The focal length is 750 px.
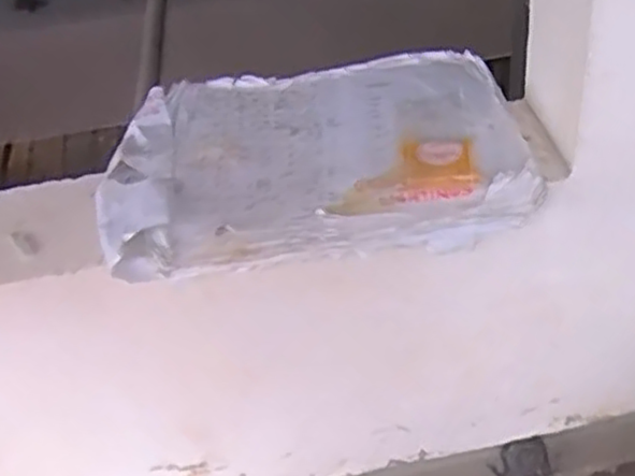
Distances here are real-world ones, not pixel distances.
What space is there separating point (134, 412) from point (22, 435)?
15.2 cm

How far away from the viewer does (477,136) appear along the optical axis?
0.859 metres

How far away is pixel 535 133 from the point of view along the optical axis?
0.878 m

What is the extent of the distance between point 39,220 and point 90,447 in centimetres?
38.5

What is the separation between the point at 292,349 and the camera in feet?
3.337

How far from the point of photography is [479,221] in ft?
2.601

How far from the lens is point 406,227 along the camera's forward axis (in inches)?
31.76

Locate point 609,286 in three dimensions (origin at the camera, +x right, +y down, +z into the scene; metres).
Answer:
(0.413, 0.068, 1.026)

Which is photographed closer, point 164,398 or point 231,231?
point 231,231

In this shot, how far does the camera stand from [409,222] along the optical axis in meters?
0.805

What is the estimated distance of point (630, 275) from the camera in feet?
3.339

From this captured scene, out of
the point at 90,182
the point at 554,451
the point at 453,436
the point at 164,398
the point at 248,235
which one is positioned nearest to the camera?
the point at 248,235

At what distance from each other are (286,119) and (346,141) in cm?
8.6

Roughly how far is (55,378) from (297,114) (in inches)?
18.29

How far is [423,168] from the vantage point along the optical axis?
82.3 cm

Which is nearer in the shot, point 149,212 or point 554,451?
point 149,212

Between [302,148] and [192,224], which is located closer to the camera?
[192,224]

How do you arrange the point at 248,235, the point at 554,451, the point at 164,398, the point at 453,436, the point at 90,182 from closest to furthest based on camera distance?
the point at 248,235, the point at 90,182, the point at 164,398, the point at 453,436, the point at 554,451

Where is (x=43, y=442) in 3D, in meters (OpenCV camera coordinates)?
(-0.379, 0.285, 1.098)

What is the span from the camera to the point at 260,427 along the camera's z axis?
1.127 metres

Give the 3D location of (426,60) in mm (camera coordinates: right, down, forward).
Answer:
(147, -240, 1011)

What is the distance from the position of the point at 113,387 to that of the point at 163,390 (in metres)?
0.065

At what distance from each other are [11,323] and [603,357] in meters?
0.816
